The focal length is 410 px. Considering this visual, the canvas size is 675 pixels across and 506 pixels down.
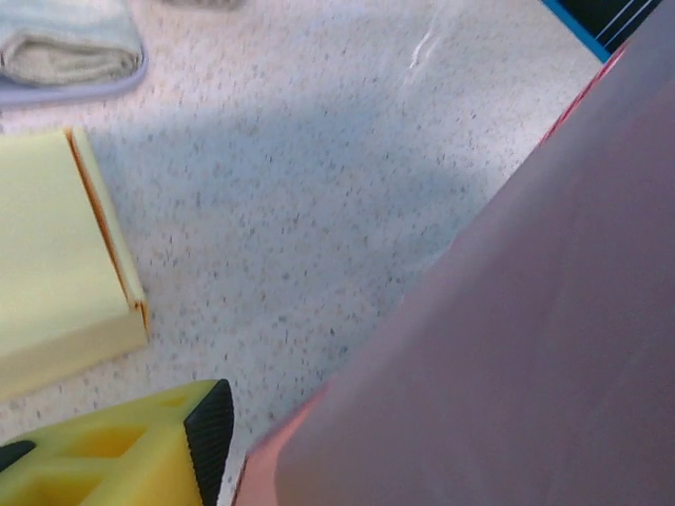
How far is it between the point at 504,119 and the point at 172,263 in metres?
0.34

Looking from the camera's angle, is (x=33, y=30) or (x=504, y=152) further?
(x=504, y=152)

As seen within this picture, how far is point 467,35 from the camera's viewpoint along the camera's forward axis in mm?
465

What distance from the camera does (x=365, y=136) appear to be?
325 millimetres

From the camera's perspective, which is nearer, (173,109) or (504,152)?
(173,109)

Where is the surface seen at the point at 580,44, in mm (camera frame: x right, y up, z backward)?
(337, 288, -562)

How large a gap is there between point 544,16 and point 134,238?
0.62 m

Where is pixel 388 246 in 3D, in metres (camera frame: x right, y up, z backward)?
(0.035, 0.004, -0.279)

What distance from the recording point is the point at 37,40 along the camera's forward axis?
0.726 ft

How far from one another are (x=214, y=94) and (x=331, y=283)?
16.3 cm

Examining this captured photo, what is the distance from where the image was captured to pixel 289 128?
0.30m

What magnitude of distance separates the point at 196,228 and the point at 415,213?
0.15 m

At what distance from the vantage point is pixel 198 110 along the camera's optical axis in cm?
28.2

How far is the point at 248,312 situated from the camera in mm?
225

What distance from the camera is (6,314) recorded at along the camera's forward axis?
0.15 metres

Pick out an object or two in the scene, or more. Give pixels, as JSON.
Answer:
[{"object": "pink panel", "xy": [506, 348]}]

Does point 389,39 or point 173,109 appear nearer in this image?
point 173,109

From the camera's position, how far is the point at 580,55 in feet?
1.78
